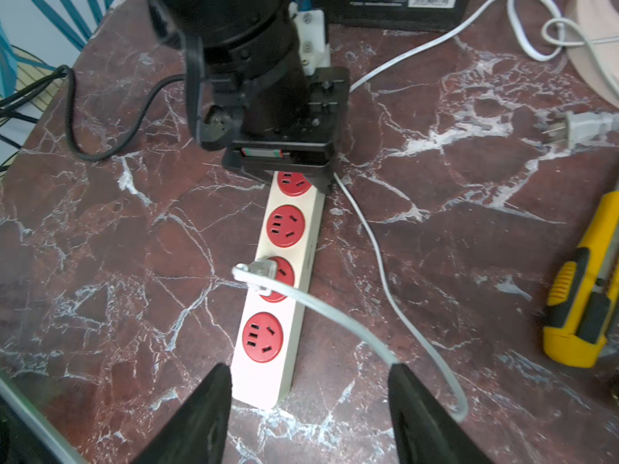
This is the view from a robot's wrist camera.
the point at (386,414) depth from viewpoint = 0.21 m.
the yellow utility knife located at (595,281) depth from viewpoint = 0.19 m.
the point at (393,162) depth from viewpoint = 0.26 m.
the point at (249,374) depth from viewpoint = 0.21 m.
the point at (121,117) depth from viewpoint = 0.36 m.
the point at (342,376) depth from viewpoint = 0.22 m.
